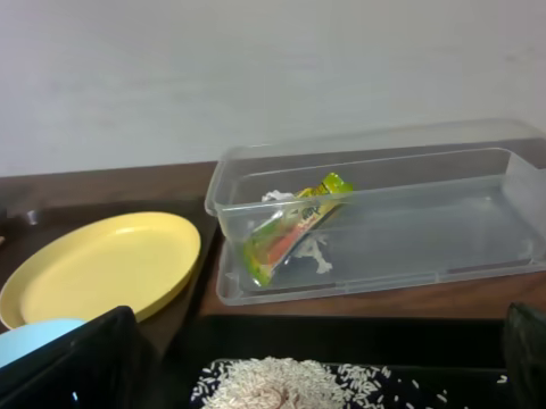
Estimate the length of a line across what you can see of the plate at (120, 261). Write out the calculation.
Actual span: about 18.3 cm
Edges: (12, 274), (193, 263)
Apparent span = sqrt((193 - 12)^2 + (274 - 263)^2) = 181 px
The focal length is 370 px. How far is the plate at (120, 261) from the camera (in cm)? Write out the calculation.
Depth = focal length * actual span / apparent span = 370 * 18.3 / 181 = 37.4 cm
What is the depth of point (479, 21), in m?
0.510
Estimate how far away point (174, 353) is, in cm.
25.9
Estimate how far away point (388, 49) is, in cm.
53.1
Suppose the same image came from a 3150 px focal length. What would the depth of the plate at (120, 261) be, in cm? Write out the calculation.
Depth = focal length * actual span / apparent span = 3150 * 18.3 / 181 = 318.5 cm
